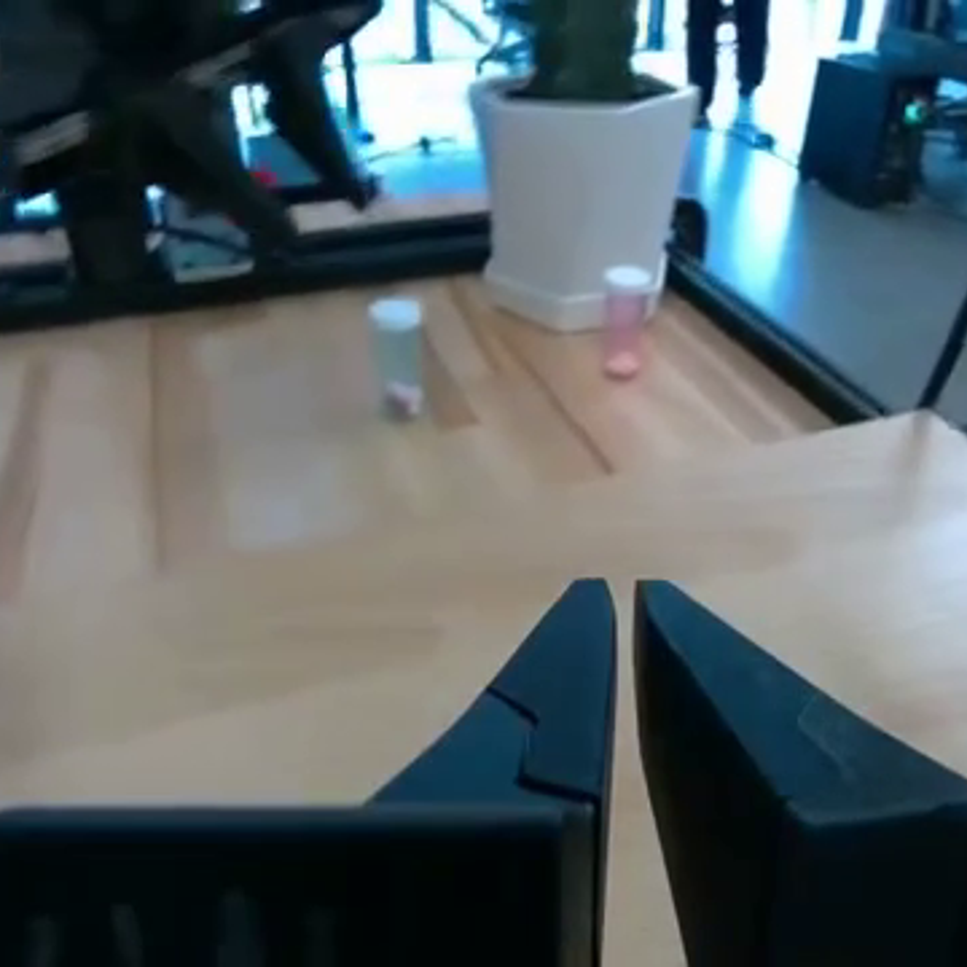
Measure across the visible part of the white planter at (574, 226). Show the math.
Real size ~ 13.3 cm
Endpoints: (568, 329), (582, 104)
Apparent size = sqrt((582 - 568)**2 + (329 - 104)**2) = 225 px
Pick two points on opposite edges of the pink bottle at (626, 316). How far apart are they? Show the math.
Real size ~ 6.5 cm
Endpoints: (623, 377), (629, 267)
Apparent size = sqrt((629 - 623)**2 + (377 - 267)**2) = 110 px
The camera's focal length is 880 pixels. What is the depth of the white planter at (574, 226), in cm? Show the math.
Depth = focal length * real size / apparent size = 880 * 13.3 / 225 = 52.0 cm
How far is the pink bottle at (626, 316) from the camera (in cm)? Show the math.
Depth = focal length * real size / apparent size = 880 * 6.5 / 110 = 52.0 cm
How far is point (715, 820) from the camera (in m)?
0.075
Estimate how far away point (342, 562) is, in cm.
31.0
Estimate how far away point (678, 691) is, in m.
0.084
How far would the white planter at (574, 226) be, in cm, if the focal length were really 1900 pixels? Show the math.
Depth = focal length * real size / apparent size = 1900 * 13.3 / 225 = 112.3 cm
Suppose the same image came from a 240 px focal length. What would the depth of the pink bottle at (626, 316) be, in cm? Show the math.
Depth = focal length * real size / apparent size = 240 * 6.5 / 110 = 14.2 cm
